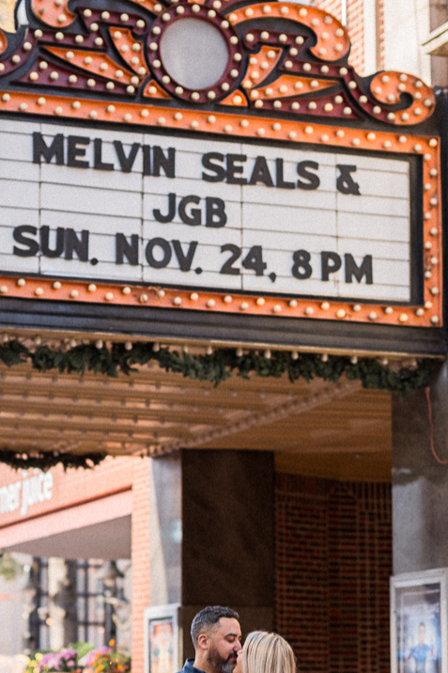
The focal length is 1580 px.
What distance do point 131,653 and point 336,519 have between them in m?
2.88

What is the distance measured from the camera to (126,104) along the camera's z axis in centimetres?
1111

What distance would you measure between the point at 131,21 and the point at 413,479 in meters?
4.05

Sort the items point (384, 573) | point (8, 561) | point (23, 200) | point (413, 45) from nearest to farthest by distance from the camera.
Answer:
1. point (23, 200)
2. point (413, 45)
3. point (384, 573)
4. point (8, 561)

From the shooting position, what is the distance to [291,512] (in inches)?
704

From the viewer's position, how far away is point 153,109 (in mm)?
11176

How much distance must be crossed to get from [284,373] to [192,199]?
5.43 ft

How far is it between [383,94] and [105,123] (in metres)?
2.29

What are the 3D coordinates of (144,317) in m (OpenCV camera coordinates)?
(-0.55, -0.13, 10.92)

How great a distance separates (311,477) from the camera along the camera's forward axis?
59.6ft

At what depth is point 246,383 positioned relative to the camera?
13490 millimetres

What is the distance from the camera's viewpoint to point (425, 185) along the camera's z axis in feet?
39.5

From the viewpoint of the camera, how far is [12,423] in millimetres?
15256

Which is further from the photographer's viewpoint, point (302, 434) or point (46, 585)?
point (46, 585)

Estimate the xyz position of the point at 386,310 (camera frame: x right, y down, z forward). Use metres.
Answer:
(1.20, -0.19, 11.77)

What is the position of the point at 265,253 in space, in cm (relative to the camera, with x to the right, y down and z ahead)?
(30, -59, 1138)

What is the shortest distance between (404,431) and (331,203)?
1.98m

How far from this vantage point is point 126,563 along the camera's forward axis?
42.2 meters

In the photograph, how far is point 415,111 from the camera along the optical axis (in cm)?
1213

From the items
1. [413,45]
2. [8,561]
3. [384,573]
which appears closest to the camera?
[413,45]

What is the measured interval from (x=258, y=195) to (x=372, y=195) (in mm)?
989

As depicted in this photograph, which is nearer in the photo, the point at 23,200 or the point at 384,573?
the point at 23,200
